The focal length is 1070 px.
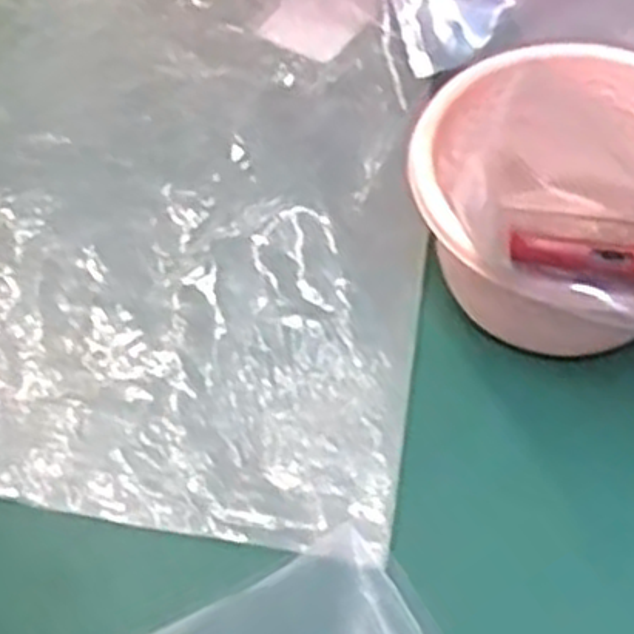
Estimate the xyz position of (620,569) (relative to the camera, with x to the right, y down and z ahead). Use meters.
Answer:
(0.135, 0.114, 0.490)

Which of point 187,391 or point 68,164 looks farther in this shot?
point 68,164

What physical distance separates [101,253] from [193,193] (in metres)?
0.061

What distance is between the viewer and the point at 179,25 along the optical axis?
663mm

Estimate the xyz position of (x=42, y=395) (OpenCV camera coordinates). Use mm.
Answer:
(-134, 38, 514)

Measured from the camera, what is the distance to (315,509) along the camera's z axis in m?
0.475

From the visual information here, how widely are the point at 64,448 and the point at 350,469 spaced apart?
5.27 inches

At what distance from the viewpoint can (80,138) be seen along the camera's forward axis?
0.612 m

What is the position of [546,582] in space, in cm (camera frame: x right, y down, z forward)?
(10.1, 11.7, 48.1)

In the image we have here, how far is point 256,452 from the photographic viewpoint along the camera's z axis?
0.496m

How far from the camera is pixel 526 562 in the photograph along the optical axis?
1.579ft

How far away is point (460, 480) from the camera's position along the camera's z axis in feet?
1.589

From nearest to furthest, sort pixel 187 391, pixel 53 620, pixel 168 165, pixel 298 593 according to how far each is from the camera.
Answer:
pixel 298 593 → pixel 53 620 → pixel 187 391 → pixel 168 165

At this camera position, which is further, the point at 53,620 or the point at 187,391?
the point at 187,391

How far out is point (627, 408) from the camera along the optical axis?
52.4 centimetres

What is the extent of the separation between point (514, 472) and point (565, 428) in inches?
1.41

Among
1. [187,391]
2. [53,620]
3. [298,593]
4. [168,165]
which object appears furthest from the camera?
[168,165]

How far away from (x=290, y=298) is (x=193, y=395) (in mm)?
69

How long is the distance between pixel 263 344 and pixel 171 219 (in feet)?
0.315

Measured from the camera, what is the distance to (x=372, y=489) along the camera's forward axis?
47.7cm

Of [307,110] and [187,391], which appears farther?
[307,110]

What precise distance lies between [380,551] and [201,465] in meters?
0.091

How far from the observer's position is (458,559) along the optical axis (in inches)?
18.58
